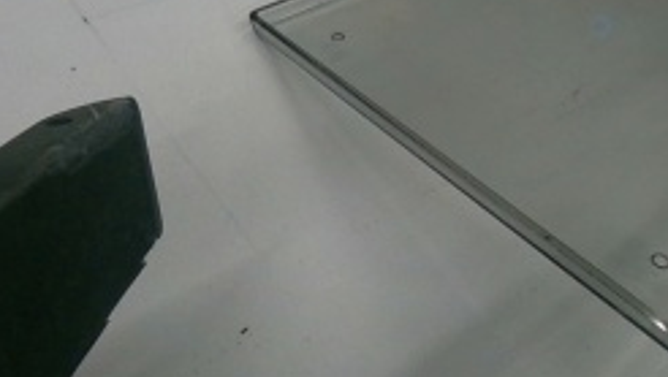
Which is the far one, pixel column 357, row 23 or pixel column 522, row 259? Pixel column 357, row 23.
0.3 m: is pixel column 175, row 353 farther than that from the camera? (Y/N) N.
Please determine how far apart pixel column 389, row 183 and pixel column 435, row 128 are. 0.020 m.
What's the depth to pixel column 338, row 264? 0.122 m.
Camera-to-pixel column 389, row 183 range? 0.133 m.
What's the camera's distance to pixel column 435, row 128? 0.142 m.
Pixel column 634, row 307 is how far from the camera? 0.124 m.
